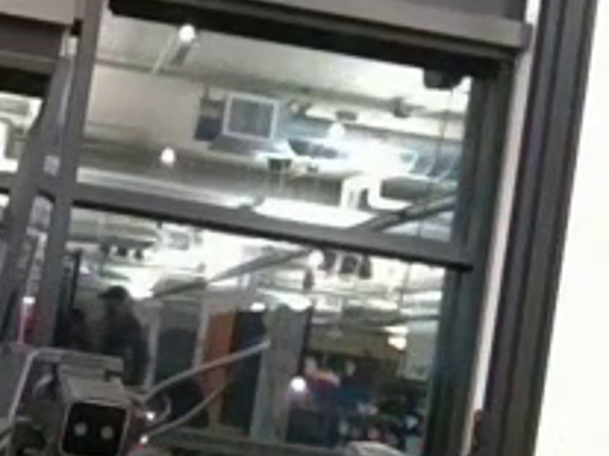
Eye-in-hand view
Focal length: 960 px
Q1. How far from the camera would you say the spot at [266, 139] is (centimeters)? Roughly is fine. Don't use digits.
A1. Two hundred ninety-five centimetres.

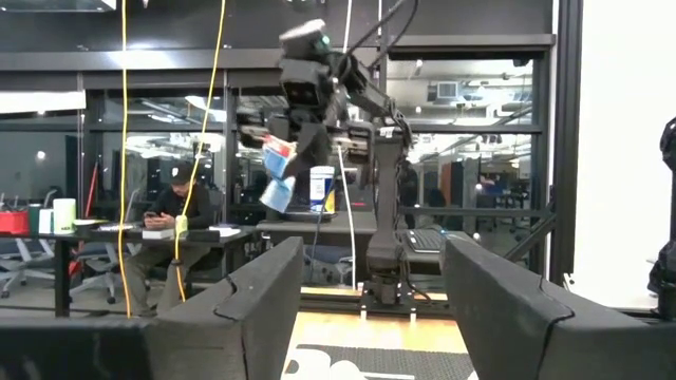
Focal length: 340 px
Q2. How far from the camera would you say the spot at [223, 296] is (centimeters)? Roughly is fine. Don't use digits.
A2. Seven centimetres.

